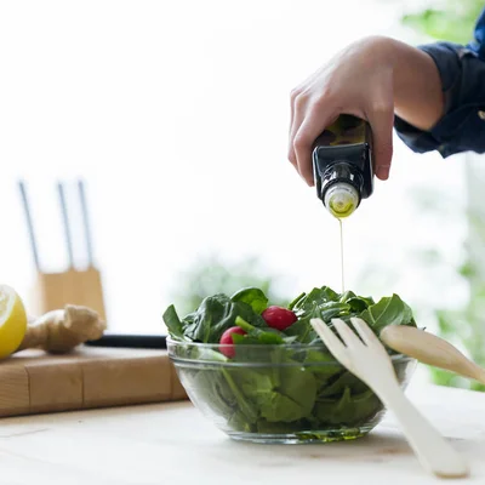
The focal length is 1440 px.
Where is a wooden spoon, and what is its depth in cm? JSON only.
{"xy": [438, 354], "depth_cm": 144.3}
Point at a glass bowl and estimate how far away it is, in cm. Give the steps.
Location: (279, 392)
Opposite edges: (177, 375), (383, 406)
Size in pixels = sqrt((383 - 177)^2 + (406 - 375)^2) = 208 px
Actual size ≈ 20.4 cm
Depth = focal length * actual size / size in pixels = 1440 * 20.4 / 208 = 141.2 cm
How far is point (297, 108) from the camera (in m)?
1.721
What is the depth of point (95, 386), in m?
1.726
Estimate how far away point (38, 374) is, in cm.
169.4
